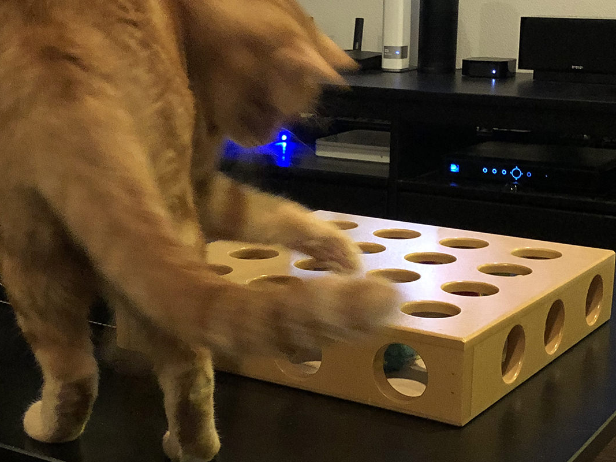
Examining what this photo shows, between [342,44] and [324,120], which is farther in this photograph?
[342,44]

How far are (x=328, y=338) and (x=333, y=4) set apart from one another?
2.68m

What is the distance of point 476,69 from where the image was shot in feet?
8.40

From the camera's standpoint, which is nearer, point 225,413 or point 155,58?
point 155,58

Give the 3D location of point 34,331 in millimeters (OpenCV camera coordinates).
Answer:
(-202, 74, 625)

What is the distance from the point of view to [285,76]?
0.61 metres

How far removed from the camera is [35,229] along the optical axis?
557mm

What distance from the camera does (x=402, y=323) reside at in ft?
2.70

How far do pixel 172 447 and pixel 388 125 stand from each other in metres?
2.06

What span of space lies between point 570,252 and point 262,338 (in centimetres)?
72

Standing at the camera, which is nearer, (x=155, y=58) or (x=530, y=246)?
(x=155, y=58)

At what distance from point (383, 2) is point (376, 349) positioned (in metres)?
2.13

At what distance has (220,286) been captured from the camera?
50cm

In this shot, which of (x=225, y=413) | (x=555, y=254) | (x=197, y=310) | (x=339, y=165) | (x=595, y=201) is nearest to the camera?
(x=197, y=310)

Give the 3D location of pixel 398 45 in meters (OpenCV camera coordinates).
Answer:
(0.29, -0.59, 2.71)

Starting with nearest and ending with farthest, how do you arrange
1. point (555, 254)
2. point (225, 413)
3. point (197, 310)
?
point (197, 310)
point (225, 413)
point (555, 254)

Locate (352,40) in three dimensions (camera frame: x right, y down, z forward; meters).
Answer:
(0.16, -0.68, 3.02)

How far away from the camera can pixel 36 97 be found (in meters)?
0.52

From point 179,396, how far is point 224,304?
168mm

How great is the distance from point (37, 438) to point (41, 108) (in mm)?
331

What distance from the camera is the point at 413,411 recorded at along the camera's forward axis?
0.83 metres

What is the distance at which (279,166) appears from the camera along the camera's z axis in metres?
2.59

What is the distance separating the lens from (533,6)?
2.67m
